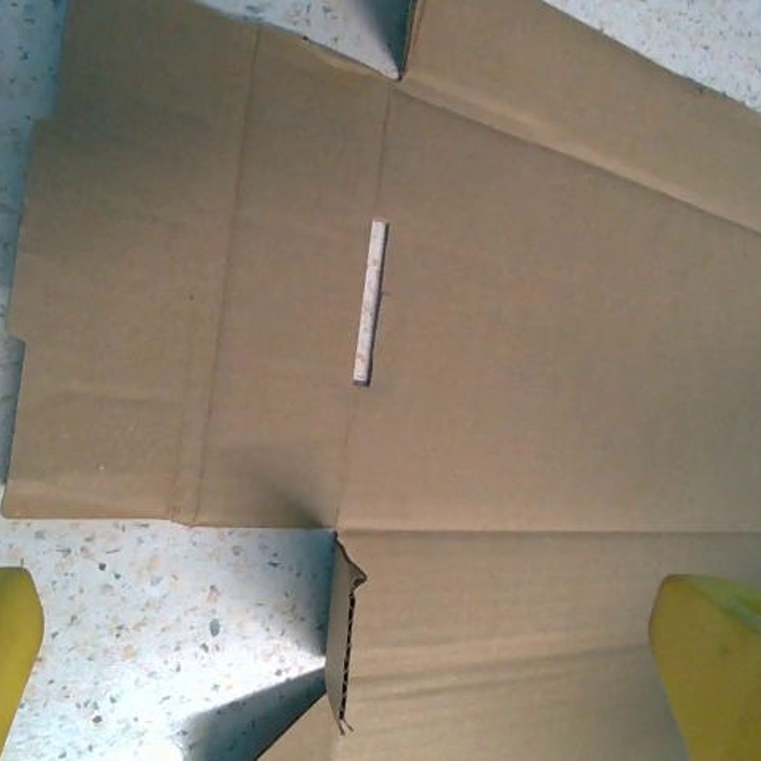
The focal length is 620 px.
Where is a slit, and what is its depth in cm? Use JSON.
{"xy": [378, 233], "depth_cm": 21.7}
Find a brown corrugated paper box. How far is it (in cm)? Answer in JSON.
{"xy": [596, 413], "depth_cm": 26.9}
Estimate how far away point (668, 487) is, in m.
0.292
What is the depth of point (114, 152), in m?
0.178
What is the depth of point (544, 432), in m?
0.255
